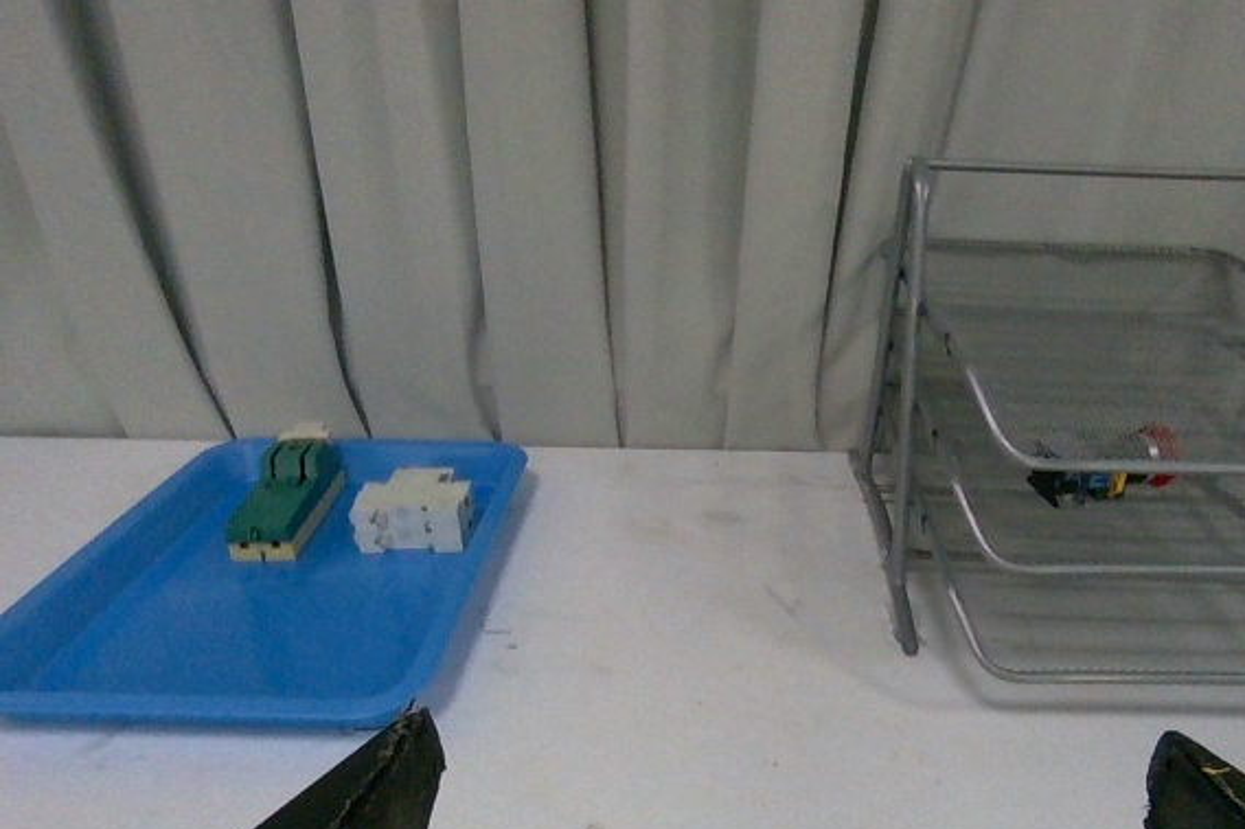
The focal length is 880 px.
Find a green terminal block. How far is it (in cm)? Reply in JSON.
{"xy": [290, 503], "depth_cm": 61.1}
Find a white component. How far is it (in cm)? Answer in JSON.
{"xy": [421, 509], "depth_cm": 58.9}
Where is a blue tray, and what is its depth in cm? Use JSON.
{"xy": [147, 630], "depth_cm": 54.0}
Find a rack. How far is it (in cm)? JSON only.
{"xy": [1215, 382], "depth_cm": 63.6}
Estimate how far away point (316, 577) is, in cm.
58.6
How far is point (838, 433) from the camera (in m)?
0.737
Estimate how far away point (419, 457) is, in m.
0.696
